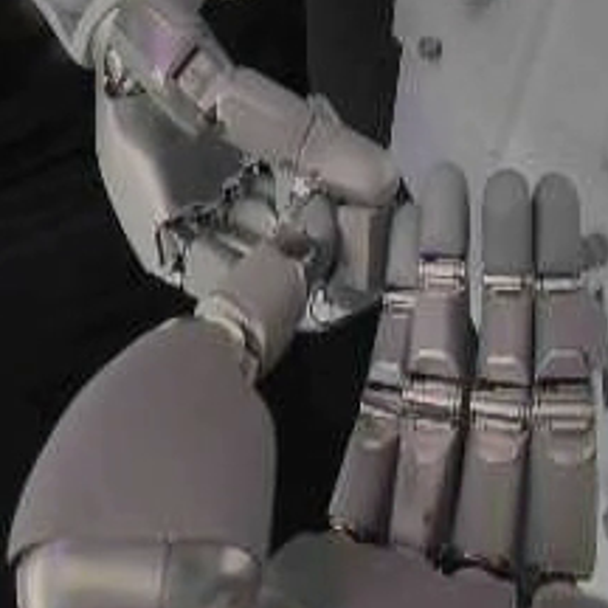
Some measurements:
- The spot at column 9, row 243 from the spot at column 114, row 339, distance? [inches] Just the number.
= 23.5
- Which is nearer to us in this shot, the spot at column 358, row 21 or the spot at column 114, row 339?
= spot at column 358, row 21
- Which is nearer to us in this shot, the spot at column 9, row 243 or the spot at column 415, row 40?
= spot at column 415, row 40
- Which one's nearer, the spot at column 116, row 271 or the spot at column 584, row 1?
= spot at column 584, row 1
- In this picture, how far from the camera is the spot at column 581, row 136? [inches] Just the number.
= 5.9
